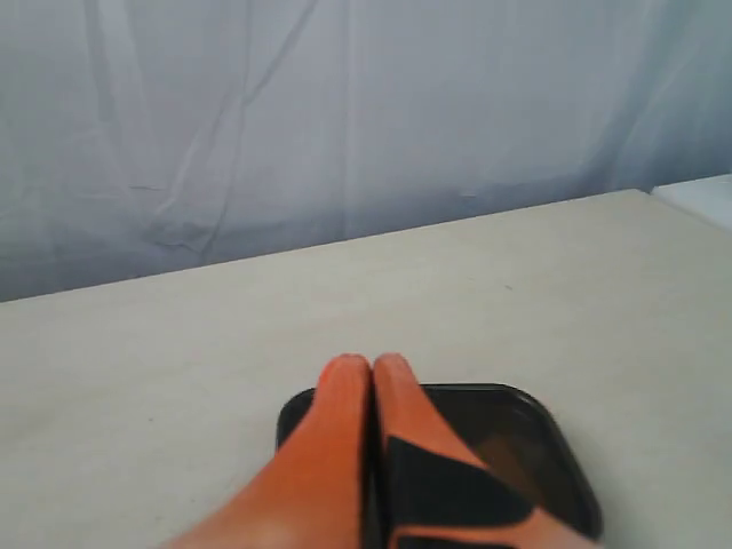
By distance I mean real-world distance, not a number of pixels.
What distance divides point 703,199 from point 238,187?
32.42 inches

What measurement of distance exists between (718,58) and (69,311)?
1132mm

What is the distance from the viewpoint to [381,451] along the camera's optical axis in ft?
0.31

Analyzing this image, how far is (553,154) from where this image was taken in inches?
38.67

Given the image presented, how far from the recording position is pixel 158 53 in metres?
0.63

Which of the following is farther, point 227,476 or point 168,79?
point 168,79

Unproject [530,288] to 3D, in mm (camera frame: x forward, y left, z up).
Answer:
(741, -218, -53)

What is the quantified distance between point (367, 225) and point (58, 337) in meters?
0.46

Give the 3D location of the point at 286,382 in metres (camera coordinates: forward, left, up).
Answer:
(0.564, 0.078, -0.134)

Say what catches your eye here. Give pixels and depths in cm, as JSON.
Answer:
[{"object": "lid", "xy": [536, 440], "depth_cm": 47.1}]

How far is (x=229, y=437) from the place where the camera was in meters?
0.50

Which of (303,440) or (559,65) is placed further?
(559,65)

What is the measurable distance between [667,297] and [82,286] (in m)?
0.76

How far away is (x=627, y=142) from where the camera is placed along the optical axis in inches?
41.29

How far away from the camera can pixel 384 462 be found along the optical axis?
0.09 metres

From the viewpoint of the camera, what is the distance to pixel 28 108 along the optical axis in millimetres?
600

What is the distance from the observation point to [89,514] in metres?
0.43

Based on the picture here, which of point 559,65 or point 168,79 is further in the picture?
point 559,65
